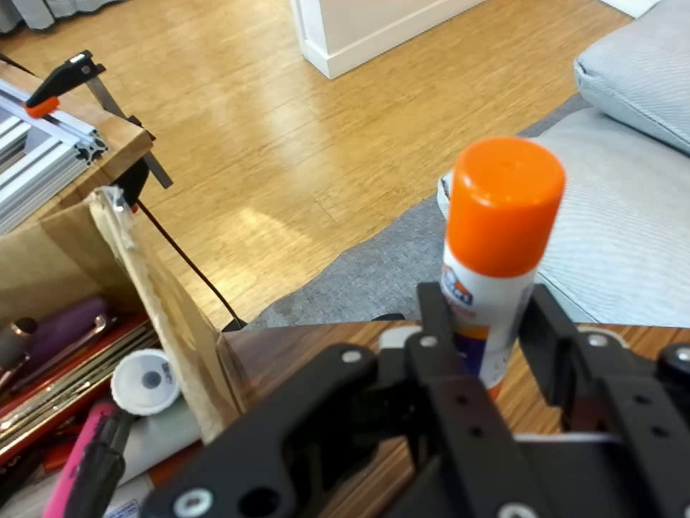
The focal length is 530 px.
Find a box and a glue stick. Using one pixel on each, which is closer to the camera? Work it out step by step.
Box: at (76, 256), depth ≈ 18.8 cm
Glue stick: at (507, 182), depth ≈ 12.2 cm
Compare the depths: 12.2 < 18.8
Answer: glue stick
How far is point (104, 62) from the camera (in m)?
2.06
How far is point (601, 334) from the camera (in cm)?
12.9
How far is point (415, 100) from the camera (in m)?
1.84
